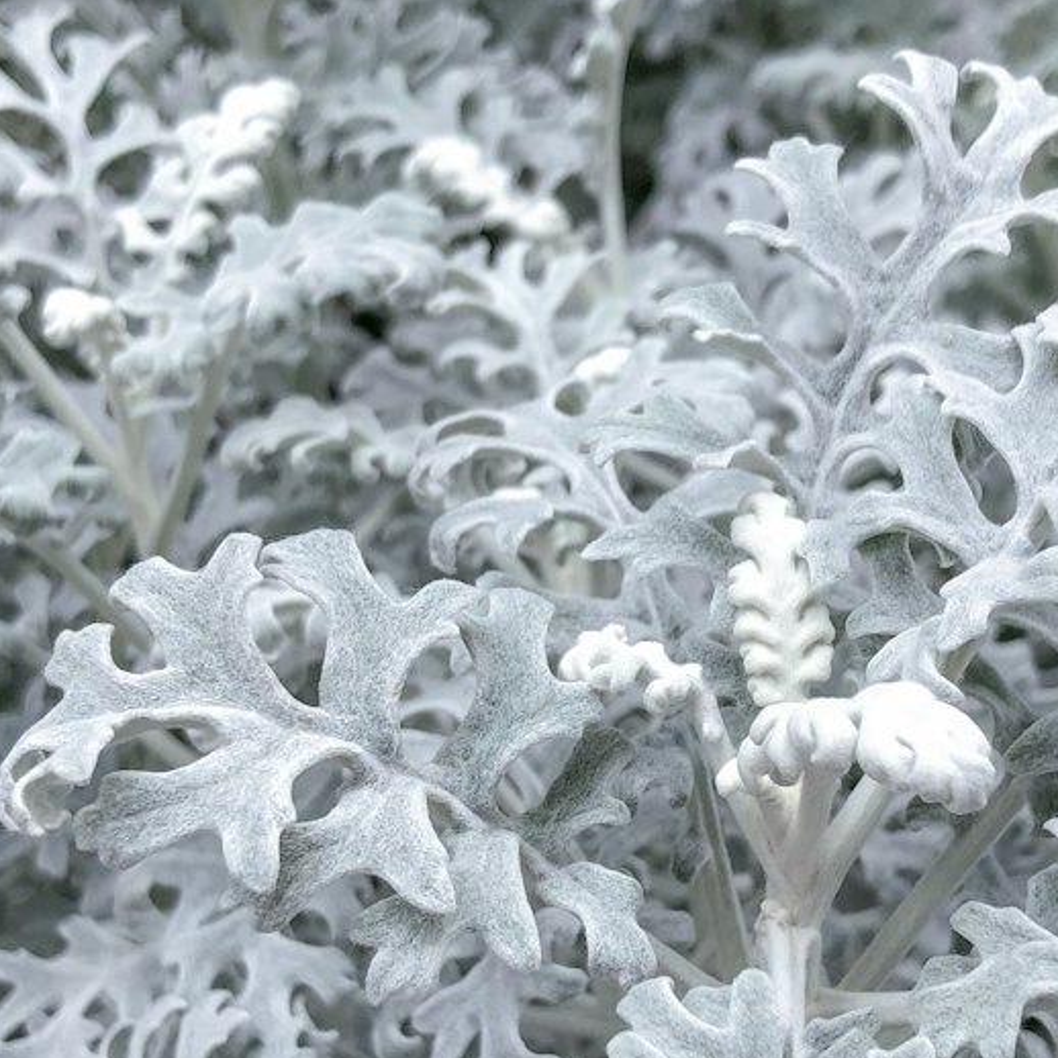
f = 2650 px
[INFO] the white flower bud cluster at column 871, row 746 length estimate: 0.031 meters.
